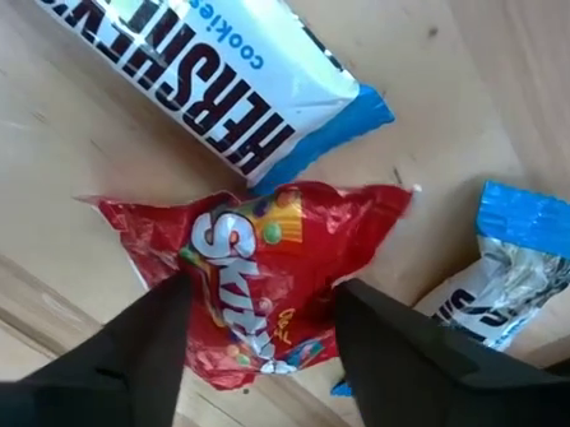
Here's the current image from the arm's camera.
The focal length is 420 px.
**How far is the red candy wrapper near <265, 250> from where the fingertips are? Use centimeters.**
2.9 cm

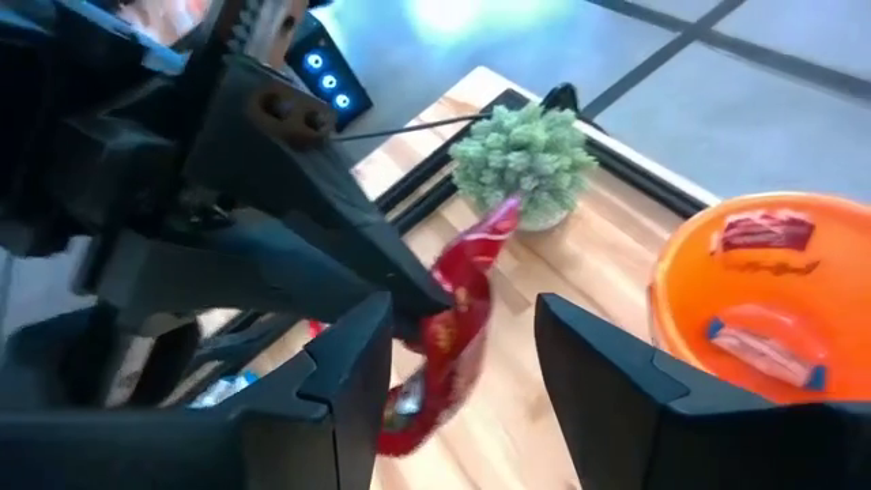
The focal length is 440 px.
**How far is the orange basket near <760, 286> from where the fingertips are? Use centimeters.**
39.7 cm

